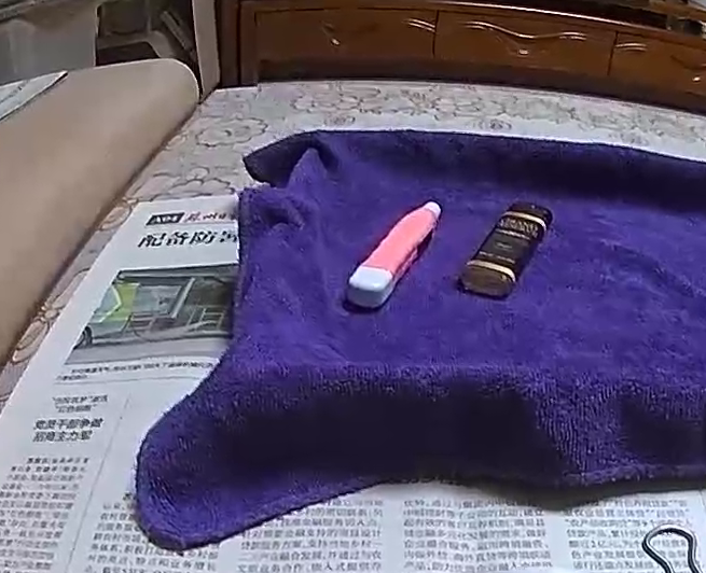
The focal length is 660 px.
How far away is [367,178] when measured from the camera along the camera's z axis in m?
0.350

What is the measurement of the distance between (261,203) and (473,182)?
136 mm

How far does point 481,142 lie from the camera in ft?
1.175

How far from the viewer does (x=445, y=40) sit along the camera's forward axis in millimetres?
1996

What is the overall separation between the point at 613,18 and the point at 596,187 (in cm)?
190.9

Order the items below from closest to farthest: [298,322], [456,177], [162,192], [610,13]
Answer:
[298,322], [456,177], [162,192], [610,13]

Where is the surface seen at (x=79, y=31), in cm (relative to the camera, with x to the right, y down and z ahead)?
(-65.8, -62.0, 137.8)

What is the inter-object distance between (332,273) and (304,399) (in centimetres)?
10.1

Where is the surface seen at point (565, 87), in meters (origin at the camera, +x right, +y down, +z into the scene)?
(0.639, -0.678, 2.037)

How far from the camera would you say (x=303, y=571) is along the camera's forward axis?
0.175 m

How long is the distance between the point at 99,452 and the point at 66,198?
0.179 m

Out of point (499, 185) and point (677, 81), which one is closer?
point (499, 185)

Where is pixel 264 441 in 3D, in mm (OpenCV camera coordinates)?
(-27, 44, 191)

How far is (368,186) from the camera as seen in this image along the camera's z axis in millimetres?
346

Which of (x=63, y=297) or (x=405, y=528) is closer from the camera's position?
(x=405, y=528)

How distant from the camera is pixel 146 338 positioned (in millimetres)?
274

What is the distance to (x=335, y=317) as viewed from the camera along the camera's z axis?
26.6 cm

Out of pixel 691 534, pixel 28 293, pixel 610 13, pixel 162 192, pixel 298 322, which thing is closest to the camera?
pixel 691 534

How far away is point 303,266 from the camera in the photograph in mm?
258

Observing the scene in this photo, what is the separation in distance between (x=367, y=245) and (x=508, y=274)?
7.3 cm

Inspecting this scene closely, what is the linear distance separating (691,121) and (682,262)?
31.8 cm

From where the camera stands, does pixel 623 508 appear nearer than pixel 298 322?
Yes

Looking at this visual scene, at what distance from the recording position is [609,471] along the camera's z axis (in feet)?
0.604
